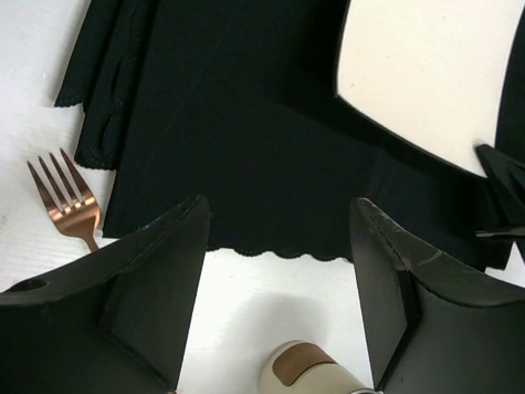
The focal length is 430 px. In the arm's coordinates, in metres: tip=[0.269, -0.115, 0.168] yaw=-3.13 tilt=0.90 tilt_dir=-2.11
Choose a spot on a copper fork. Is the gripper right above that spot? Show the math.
Copper fork: pixel (73, 214)
Where the gripper would land: (160, 142)
Gap right in the image ~ -0.054 m
Gap up in the image ~ -0.039 m
Image right, in the arm's axes = (cos(yaw), sin(yaw)) = (cos(-3.13), sin(-3.13)) = (-1.000, -0.012)
Image up, in the arm's axes = (-sin(yaw), cos(yaw)) = (0.012, -1.000)
Move = gap right * image right + gap up * image up = -0.054 * (-1.000, -0.012) + (-0.039) * (0.012, -1.000) = (0.054, 0.040) m
Goal = tip + move = (0.269, -0.115) + (0.054, 0.040) = (0.323, -0.075) m
Distance to move = sqrt(0.054**2 + 0.040**2) = 0.067 m
Lined up (within 0.02 m)? 0.067 >= 0.02, so no
